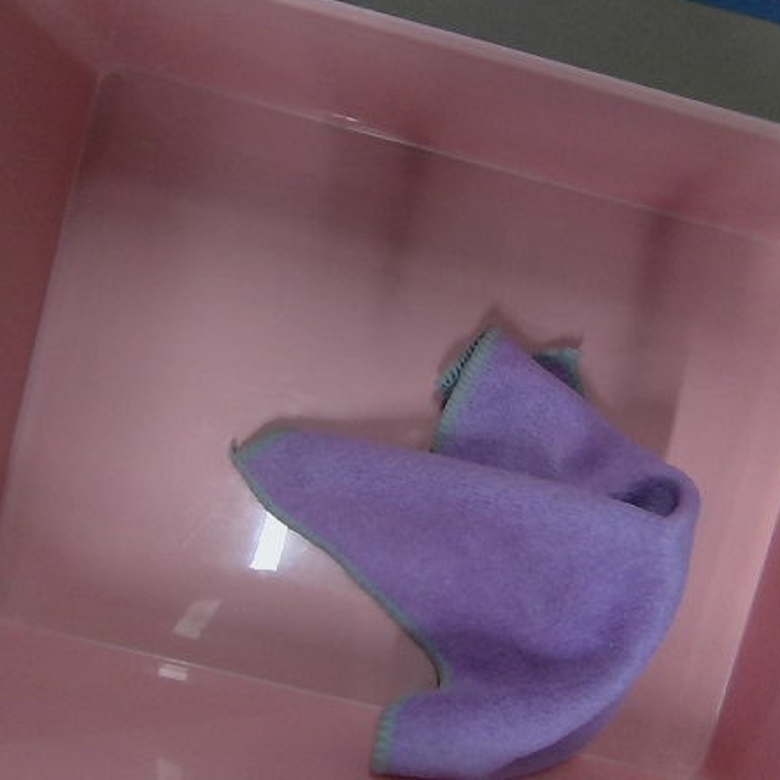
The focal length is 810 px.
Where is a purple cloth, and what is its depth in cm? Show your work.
Position in the image: (517, 579)
Edge pixels: (438, 417), (585, 741)
Apparent span = √((585 - 438)² + (741 - 417)²) = 356 px
Physical span ≈ 13.5 cm
Depth = focal length · physical span / apparent span = 810 · 13.5 / 356 = 30.7 cm
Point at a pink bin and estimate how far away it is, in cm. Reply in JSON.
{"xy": [195, 255], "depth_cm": 31.0}
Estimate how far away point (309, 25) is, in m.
0.221
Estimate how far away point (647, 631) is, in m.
0.267
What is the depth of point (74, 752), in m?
0.259
